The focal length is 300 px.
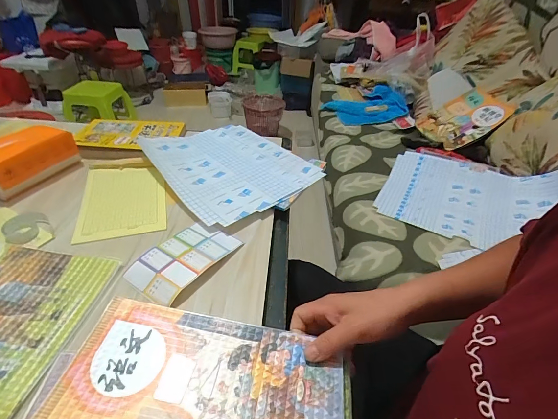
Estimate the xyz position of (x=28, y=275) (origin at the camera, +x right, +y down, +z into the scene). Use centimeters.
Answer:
(-31.7, 8.4, 38.3)

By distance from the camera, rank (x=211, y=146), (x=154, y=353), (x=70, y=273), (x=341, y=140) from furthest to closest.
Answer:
(x=341, y=140), (x=211, y=146), (x=70, y=273), (x=154, y=353)

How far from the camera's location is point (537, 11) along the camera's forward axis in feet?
3.624

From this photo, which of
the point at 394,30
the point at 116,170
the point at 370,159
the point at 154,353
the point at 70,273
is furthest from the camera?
the point at 394,30

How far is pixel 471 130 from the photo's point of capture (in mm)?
1043

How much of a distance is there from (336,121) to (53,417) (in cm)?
117.2

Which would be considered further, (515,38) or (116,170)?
(515,38)

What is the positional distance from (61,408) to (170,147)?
1.525ft

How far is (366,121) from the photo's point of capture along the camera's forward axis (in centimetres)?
121.7

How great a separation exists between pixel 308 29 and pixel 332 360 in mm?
2381

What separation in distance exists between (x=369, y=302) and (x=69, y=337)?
0.324 meters

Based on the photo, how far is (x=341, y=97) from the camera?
1.483 m

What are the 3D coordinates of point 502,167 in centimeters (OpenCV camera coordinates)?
(65.8, -12.4, 88.9)

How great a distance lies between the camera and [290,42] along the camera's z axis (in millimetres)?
2157

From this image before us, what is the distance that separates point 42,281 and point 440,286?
46.8cm

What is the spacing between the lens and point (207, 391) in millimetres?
280

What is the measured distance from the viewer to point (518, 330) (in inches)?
7.75

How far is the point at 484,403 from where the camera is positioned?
192 millimetres

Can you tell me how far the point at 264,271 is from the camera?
42.5cm

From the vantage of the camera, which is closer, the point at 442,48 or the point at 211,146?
the point at 211,146

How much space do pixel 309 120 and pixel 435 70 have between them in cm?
114.9

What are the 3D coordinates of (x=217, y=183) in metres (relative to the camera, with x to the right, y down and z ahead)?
(-0.111, -0.046, 0.545)

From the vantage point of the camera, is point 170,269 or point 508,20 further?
point 508,20
